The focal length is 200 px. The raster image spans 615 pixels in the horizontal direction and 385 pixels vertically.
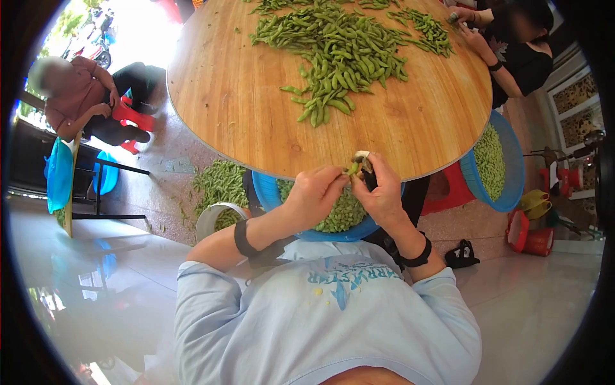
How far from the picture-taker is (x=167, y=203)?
115.3 centimetres

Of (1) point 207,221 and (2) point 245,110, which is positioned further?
(1) point 207,221

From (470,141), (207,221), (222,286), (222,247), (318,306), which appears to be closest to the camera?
(318,306)

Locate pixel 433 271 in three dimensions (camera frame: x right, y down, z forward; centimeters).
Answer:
(24.4, 17.0, 31.0)

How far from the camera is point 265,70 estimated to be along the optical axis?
1.310ft

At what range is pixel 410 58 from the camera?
1.291 feet

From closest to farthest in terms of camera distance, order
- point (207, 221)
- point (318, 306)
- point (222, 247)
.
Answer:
point (318, 306) → point (222, 247) → point (207, 221)

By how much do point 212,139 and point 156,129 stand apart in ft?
4.47

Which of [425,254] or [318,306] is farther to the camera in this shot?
[425,254]

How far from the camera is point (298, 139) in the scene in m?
0.38

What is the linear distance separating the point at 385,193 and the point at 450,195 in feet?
2.29

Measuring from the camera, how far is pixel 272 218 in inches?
11.41

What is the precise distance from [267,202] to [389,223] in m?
0.31

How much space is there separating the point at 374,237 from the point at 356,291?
0.27 meters

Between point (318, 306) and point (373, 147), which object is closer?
point (318, 306)

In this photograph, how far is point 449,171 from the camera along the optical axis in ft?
2.23

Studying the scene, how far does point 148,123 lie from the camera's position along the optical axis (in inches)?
44.43

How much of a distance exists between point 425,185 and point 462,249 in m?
0.90

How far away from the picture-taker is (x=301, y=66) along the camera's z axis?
394mm

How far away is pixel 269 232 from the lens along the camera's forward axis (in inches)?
11.25

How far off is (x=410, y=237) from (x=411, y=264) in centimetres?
7.1

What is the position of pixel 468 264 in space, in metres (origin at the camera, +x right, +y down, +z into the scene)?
(1.075, 0.536, 0.938)

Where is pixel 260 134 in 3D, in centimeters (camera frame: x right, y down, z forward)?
(-10.2, -10.5, 38.3)
